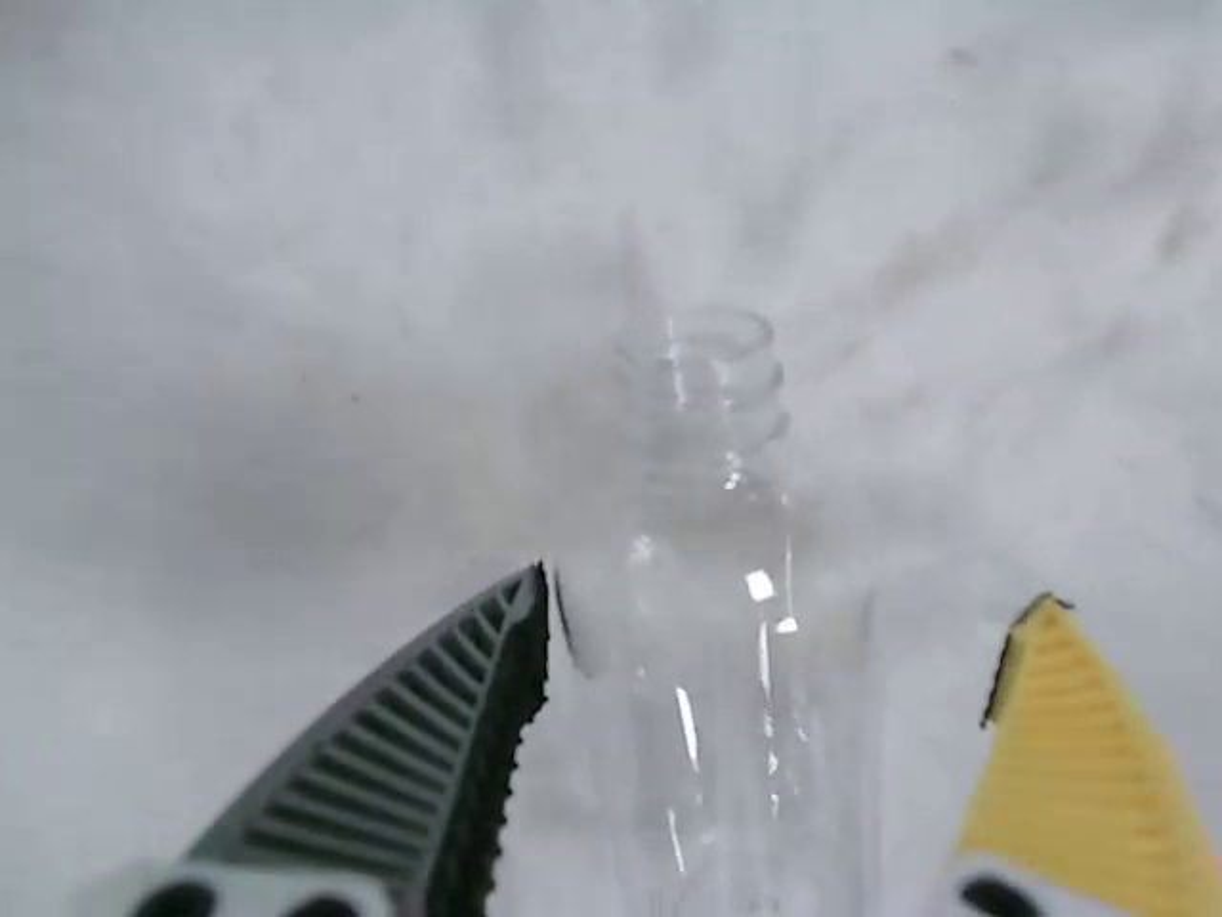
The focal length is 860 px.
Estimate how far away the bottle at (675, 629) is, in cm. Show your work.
Physical size ~ 4.3 cm
Opposite edges: (569, 649), (819, 604)
Size in the image = sqrt((819 - 569)**2 + (649 - 604)**2) = 254 px
Depth = focal length * physical size / size in the image = 860 * 4.3 / 254 = 14.6 cm
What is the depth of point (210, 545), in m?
0.137
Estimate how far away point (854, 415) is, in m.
0.127
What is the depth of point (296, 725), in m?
0.154
